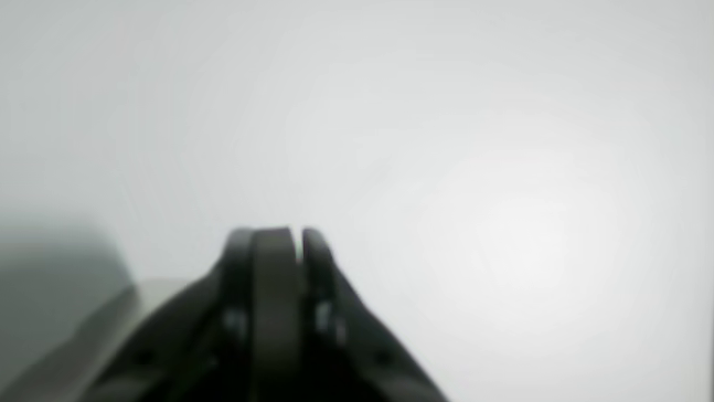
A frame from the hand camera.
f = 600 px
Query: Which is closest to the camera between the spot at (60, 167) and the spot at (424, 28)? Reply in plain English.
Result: The spot at (60, 167) is nearer the lens.
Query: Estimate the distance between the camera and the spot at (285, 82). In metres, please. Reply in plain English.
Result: Depth: 0.157 meters.
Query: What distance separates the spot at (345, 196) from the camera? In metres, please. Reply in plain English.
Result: Approximately 0.159 meters.
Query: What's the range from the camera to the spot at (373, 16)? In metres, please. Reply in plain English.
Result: Its depth is about 0.164 meters.
